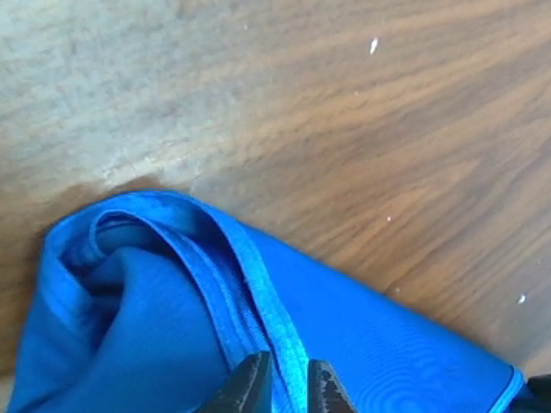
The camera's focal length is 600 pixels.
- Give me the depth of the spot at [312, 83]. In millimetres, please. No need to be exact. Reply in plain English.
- The range from the camera to the spot at [312, 83] is 185mm.
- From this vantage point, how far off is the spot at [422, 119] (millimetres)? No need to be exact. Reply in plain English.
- The z-distance from the camera to the spot at [422, 119] is 217mm.
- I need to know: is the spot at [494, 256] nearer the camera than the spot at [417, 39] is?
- No.
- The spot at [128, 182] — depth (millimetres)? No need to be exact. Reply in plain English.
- The depth of the spot at [128, 182] is 159mm.
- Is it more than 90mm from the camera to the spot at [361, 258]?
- Yes.
